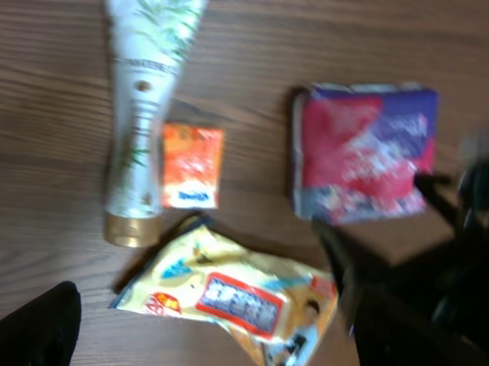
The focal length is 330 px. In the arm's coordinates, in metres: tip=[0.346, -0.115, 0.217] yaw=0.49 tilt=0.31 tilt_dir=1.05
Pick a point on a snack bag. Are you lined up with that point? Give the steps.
Snack bag: at (209, 281)
Spot straight below the gripper: (152, 163)
Offset right in the image ~ 0.051 m
Offset up in the image ~ -0.123 m
Image right, in the arm's axes = (cos(yaw), sin(yaw)) = (cos(0.49), sin(0.49)) = (0.882, 0.471)
Image up, in the arm's axes = (-sin(yaw), cos(yaw)) = (-0.471, 0.882)
Move = offset right * image right + offset up * image up = 0.051 * (0.882, 0.471) + (-0.123) * (-0.471, 0.882) = (0.103, -0.084) m
Goal = tip + move = (0.346, -0.115) + (0.103, -0.084) = (0.449, -0.199) m
Length of the move = sqrt(0.103**2 + (-0.084)**2) = 0.133 m
Lined up (within 0.02 m)? 0.133 >= 0.02, so no
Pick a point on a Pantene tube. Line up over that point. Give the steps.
Pantene tube: at (153, 23)
Spot straight below the gripper: (152, 163)
Offset right in the image ~ 0.006 m
Offset up in the image ~ 0.102 m
Image right, in the arm's axes = (cos(yaw), sin(yaw)) = (cos(0.49), sin(0.49)) = (0.882, 0.471)
Image up, in the arm's axes = (-sin(yaw), cos(yaw)) = (-0.471, 0.882)
Move = offset right * image right + offset up * image up = 0.006 * (0.882, 0.471) + 0.102 * (-0.471, 0.882) = (-0.043, 0.093) m
Goal = tip + move = (0.346, -0.115) + (-0.043, 0.093) = (0.303, -0.022) m
Length of the move = sqrt((-0.043)**2 + 0.093**2) = 0.102 m
Lined up before moving (within 0.02 m)? 0.102 >= 0.02, so no
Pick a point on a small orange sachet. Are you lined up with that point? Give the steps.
Small orange sachet: at (192, 142)
Spot straight below the gripper: (152, 163)
Offset right in the image ~ 0.036 m
Offset up in the image ~ 0.012 m
Image right, in the arm's axes = (cos(yaw), sin(yaw)) = (cos(0.49), sin(0.49)) = (0.882, 0.471)
Image up, in the arm's axes = (-sin(yaw), cos(yaw)) = (-0.471, 0.882)
Move = offset right * image right + offset up * image up = 0.036 * (0.882, 0.471) + 0.012 * (-0.471, 0.882) = (0.026, 0.028) m
Goal = tip + move = (0.346, -0.115) + (0.026, 0.028) = (0.372, -0.087) m
Length of the move = sqrt(0.026**2 + 0.028**2) = 0.038 m
Lined up (within 0.02 m)? 0.038 >= 0.02, so no
